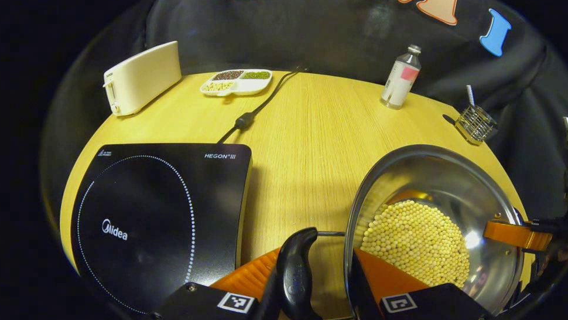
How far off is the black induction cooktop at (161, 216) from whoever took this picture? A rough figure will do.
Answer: 13 centimetres
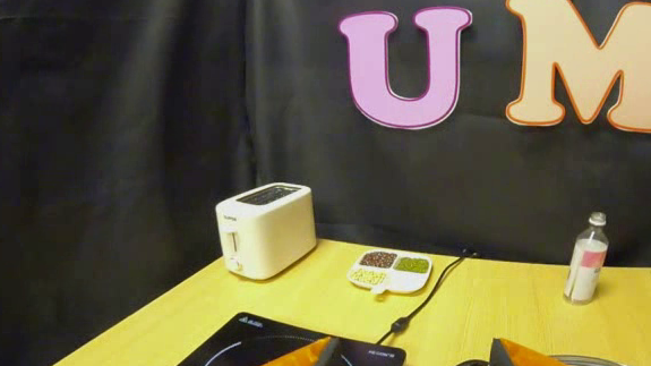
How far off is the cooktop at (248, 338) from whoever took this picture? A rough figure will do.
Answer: 44 centimetres
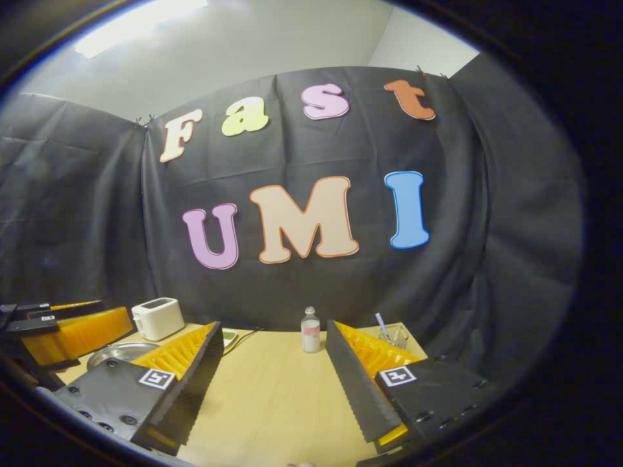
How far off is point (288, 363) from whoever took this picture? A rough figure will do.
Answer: 54 centimetres
